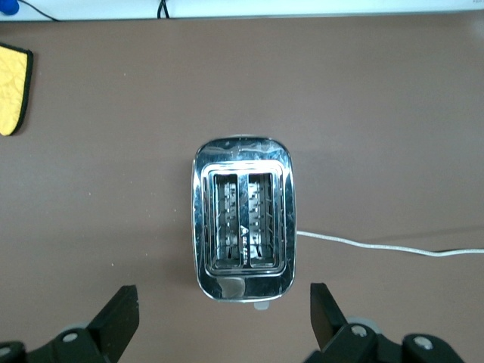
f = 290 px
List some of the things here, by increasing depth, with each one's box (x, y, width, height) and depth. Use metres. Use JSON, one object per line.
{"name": "silver toaster", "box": [192, 135, 104, 167], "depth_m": 0.439}
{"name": "yellow pot holder", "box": [0, 43, 33, 93], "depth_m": 0.596}

